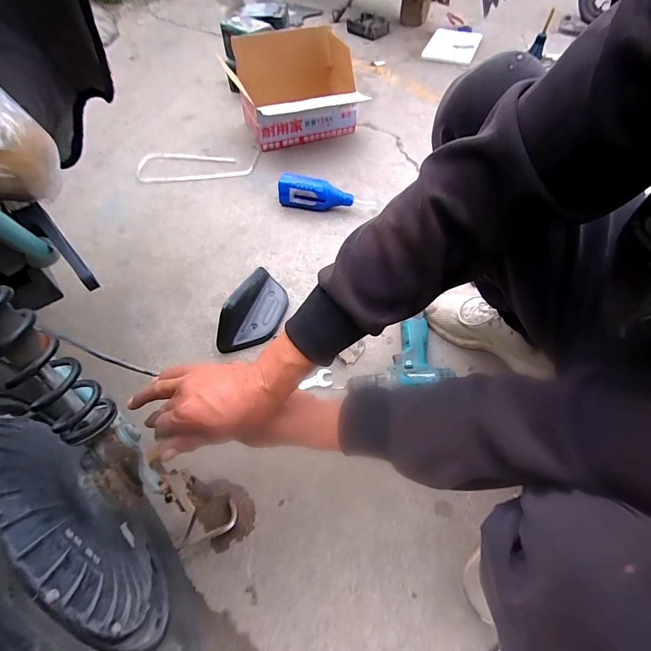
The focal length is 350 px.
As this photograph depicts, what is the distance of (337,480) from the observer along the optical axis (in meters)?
0.54

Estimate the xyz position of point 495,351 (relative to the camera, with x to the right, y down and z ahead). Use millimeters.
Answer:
(313, 47, 647)

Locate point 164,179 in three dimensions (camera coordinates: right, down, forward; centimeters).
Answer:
(-44.7, -40.4, 97.9)

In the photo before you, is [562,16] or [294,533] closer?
[294,533]

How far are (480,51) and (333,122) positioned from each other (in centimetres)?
88.5

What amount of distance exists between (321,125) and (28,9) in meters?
0.69

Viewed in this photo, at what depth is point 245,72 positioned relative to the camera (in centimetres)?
106.4

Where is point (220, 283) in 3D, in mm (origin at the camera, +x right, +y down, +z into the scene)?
(-230, -91, 770)

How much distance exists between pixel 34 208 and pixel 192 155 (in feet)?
2.34

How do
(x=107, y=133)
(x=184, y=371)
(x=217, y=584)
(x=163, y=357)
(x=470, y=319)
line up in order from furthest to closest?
(x=107, y=133)
(x=163, y=357)
(x=470, y=319)
(x=217, y=584)
(x=184, y=371)

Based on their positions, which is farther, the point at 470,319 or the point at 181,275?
the point at 181,275

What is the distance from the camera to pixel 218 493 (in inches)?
21.30

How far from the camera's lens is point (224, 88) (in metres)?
1.29

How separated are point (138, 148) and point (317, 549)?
1177mm

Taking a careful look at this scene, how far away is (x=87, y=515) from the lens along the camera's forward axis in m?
0.30

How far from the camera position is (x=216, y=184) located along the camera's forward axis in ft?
3.24

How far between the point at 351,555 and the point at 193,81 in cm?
157.6

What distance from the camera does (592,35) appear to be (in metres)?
0.21

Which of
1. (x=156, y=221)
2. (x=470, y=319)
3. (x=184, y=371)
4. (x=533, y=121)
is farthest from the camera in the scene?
(x=156, y=221)

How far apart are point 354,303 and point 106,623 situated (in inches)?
12.34

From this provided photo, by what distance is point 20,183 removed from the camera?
0.38 meters

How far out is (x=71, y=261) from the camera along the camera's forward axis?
1.378 feet
